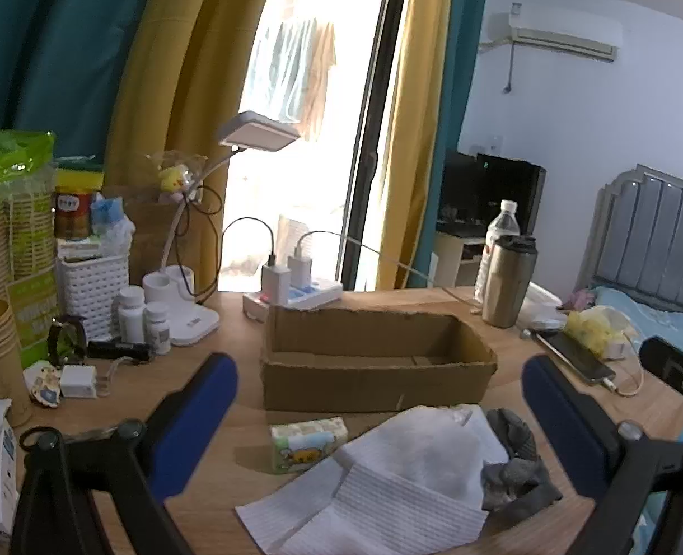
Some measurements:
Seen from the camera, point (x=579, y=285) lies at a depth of 1.9 m.
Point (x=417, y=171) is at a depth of 1.3 m.
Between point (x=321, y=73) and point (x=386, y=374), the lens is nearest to point (x=386, y=374).
